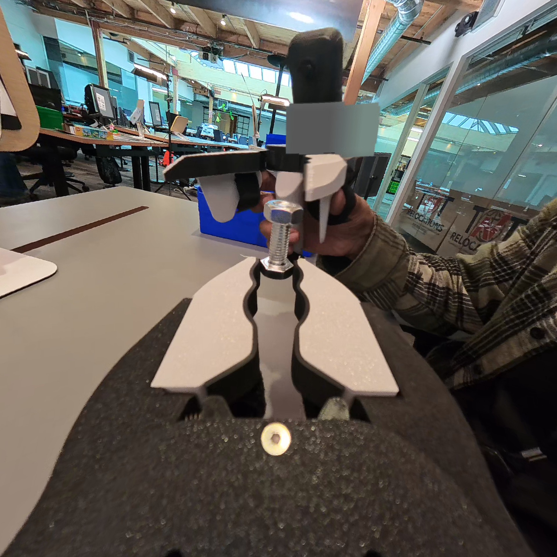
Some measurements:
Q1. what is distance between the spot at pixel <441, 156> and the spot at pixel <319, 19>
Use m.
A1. 2.50 meters

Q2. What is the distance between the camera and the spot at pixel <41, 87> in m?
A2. 2.32 meters

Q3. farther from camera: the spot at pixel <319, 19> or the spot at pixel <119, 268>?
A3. The spot at pixel <319, 19>

